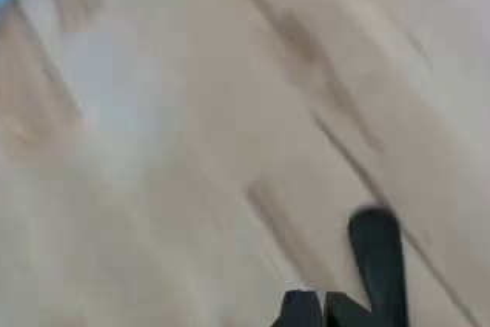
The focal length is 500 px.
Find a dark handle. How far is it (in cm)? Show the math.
Position in the image: (375, 266)
Endpoints: (359, 274), (403, 268)
Size in the image = sqrt((403 - 359)^2 + (274 - 268)^2) = 44 px
Real size ≈ 1.7 cm
Distance from the camera = focal length * real size / size in the image = 500 * 1.7 / 44 = 19.3 cm
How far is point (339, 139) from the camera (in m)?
0.215
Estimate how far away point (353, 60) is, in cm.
22.3
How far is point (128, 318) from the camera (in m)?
0.212
